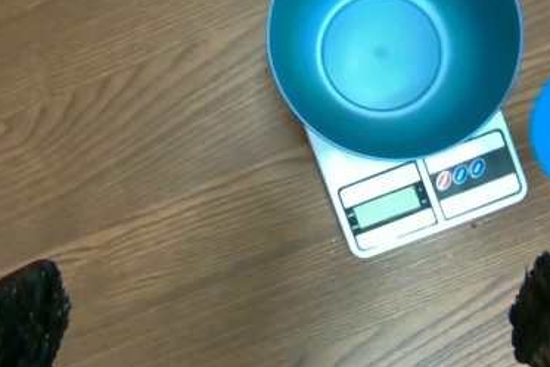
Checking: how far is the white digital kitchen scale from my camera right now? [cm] 38.7
